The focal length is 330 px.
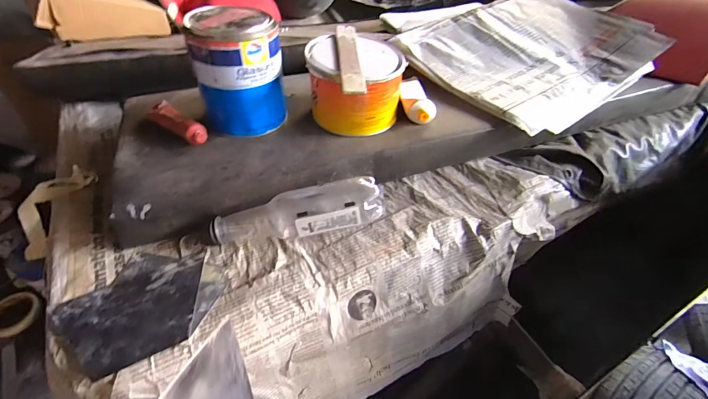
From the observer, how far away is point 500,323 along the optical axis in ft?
1.931

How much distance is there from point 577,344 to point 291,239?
1231 millimetres

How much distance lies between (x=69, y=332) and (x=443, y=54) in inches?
23.75

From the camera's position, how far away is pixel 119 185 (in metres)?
0.357

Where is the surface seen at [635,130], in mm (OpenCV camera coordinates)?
(506, -125, 601)

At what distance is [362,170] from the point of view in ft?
1.383

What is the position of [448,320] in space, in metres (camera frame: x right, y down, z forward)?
(0.128, 0.164, 0.455)

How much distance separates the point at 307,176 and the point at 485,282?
0.277 metres

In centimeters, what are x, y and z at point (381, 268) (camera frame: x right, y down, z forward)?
(3.0, 7.6, 36.9)

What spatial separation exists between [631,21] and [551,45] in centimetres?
14.6

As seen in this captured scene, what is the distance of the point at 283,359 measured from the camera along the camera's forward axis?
1.133 feet

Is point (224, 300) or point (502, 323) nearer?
point (224, 300)

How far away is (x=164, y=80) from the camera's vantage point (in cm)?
58.2

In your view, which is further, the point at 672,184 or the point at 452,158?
the point at 672,184

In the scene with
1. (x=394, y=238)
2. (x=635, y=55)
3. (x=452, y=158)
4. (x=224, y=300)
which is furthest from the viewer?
(x=635, y=55)

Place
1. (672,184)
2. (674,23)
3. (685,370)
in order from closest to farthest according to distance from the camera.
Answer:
(674,23), (672,184), (685,370)

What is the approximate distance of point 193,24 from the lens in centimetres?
35.9

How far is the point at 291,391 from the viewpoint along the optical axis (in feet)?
1.254

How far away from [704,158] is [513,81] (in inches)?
23.86

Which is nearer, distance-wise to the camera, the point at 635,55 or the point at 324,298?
the point at 324,298

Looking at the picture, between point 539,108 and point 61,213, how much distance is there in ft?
2.137

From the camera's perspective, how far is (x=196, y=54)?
363 mm

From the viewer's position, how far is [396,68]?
0.413m
